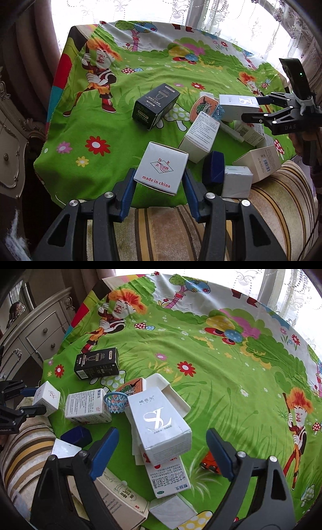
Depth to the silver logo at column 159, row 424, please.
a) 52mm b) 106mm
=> b)
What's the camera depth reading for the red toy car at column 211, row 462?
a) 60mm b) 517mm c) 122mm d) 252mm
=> c)
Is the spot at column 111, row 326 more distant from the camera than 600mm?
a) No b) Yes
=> a)
